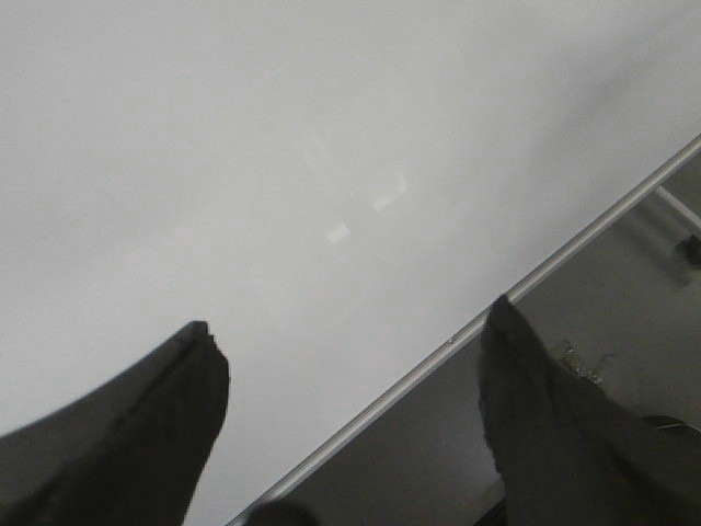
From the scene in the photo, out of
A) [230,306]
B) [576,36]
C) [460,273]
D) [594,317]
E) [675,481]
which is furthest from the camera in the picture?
[594,317]

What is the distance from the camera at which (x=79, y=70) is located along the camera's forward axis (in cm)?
24.6

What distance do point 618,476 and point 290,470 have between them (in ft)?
1.30

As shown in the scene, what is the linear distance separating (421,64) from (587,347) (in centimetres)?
96.2

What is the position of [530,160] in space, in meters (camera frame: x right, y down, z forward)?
(0.135, -0.059, 0.406)

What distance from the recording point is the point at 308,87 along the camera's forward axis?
30.1 cm

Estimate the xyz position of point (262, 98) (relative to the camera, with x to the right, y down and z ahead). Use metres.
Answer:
(-0.048, -0.076, 0.291)

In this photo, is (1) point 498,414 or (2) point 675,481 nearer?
(2) point 675,481

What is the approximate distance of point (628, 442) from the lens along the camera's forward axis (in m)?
0.07

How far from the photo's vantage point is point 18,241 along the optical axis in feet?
0.86

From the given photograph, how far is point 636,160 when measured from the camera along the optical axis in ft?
1.53

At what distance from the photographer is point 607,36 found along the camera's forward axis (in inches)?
15.33

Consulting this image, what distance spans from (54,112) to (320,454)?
0.31m

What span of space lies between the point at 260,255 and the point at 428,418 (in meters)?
0.86

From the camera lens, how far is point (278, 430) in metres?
0.40

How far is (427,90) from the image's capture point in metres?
0.34

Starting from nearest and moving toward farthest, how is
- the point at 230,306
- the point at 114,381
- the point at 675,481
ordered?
the point at 675,481 → the point at 114,381 → the point at 230,306

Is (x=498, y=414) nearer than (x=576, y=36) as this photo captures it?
Yes

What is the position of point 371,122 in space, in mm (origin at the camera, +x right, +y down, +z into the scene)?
(13, -71, 330)

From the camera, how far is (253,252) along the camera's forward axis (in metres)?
0.33

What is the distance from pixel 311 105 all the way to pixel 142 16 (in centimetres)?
9.7

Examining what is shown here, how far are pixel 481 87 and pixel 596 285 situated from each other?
939 mm

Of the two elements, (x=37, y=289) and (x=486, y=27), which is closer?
(x=37, y=289)
